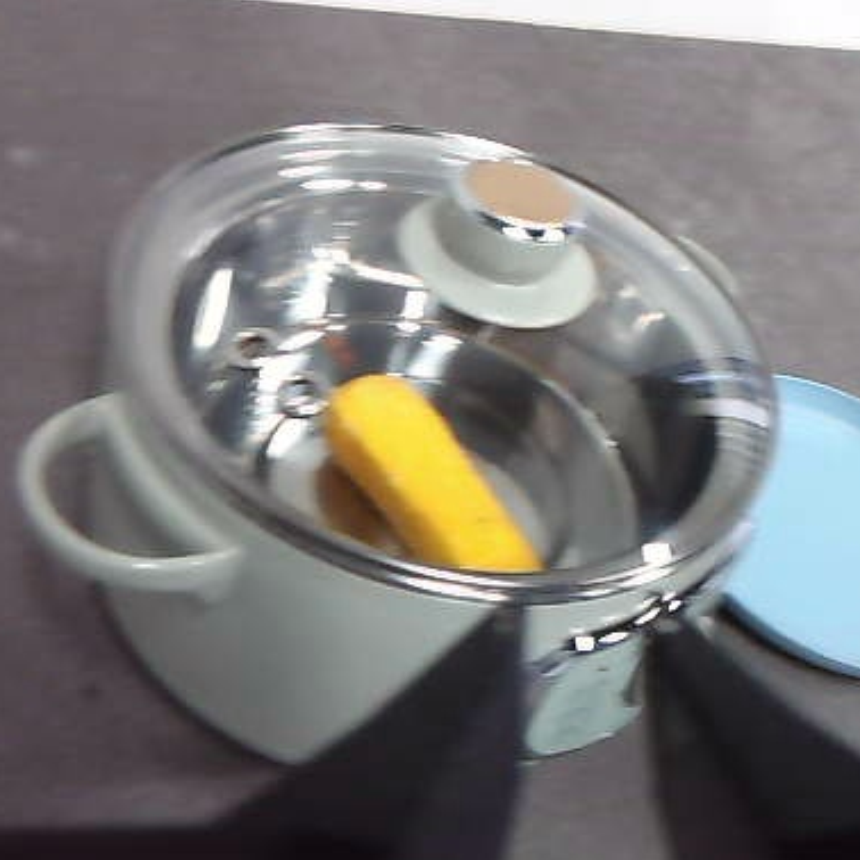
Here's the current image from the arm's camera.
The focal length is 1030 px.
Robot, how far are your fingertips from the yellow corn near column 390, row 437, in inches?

Around 10.8in to the yellow corn near column 390, row 437.

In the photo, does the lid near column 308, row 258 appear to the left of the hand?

yes

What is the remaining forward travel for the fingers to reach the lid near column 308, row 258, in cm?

Something like 28.8cm.

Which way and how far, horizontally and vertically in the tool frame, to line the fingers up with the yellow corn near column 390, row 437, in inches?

It's 3.0in left and 2.9in down in the gripper's frame.

